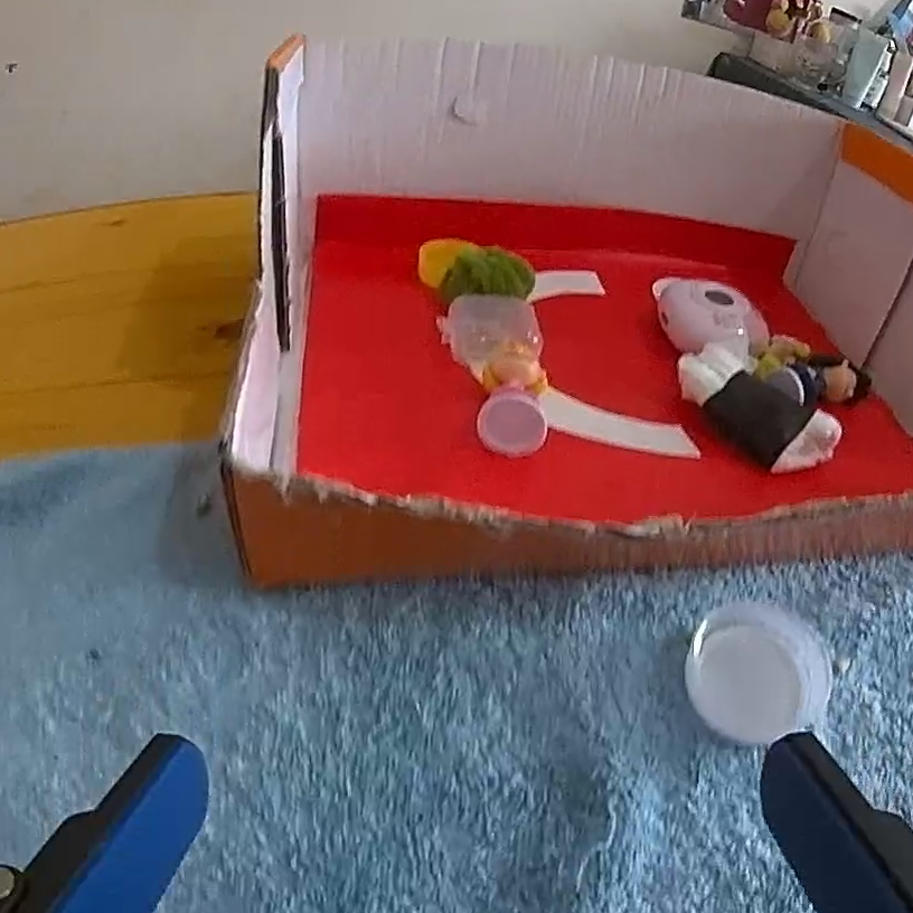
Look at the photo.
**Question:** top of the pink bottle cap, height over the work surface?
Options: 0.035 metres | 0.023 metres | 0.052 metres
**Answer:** 0.023 metres

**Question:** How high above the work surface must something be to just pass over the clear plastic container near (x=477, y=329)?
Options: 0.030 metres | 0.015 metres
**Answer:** 0.015 metres

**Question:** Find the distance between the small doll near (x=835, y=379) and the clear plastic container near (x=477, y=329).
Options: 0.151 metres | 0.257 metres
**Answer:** 0.151 metres

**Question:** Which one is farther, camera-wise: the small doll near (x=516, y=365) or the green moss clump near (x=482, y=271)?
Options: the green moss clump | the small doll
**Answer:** the green moss clump

